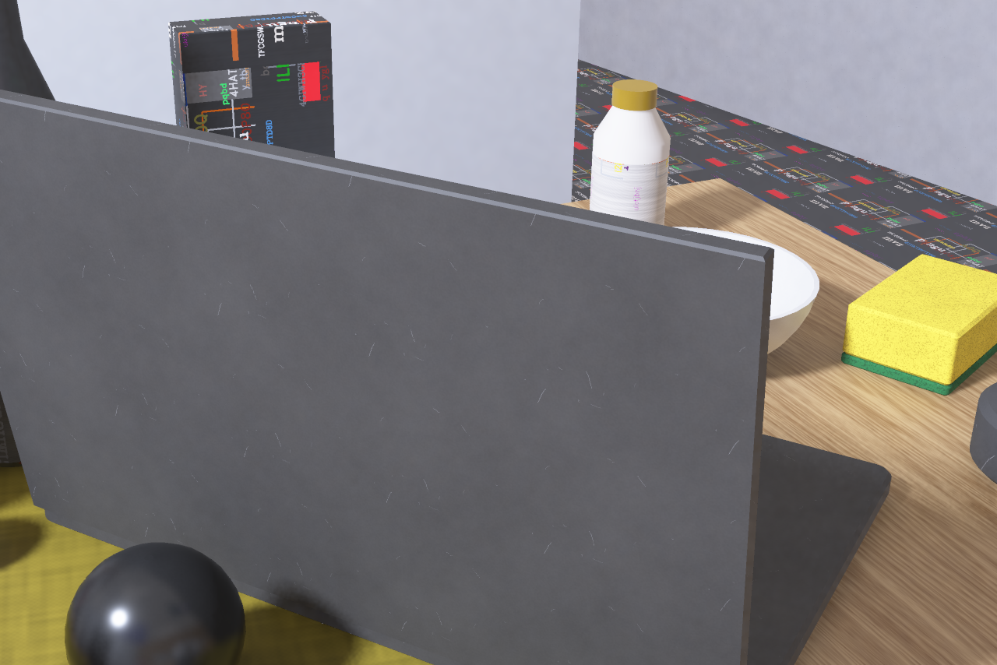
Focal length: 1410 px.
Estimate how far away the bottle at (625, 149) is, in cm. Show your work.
True span ≈ 5.1 cm
Edges: (592, 147), (668, 153)
Span in the image = √((668 − 592)² + (153 − 147)²) = 76 px
Depth = focal length × true span ÷ span in the image = 1410 × 5.1 ÷ 76 = 94.6 cm
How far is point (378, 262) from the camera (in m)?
0.471
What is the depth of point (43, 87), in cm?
76.8
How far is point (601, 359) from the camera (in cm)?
44.6
